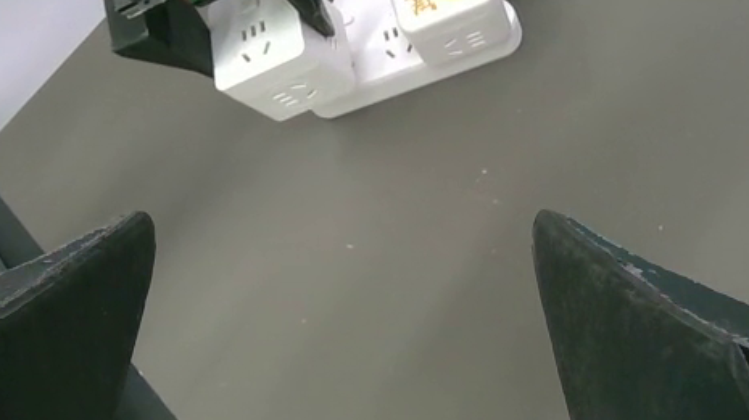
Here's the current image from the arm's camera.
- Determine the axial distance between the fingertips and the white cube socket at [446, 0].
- 19.7 centimetres
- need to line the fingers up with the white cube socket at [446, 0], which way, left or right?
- Right
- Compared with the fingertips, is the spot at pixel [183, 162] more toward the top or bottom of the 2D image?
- Top
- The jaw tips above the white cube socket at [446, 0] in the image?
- No
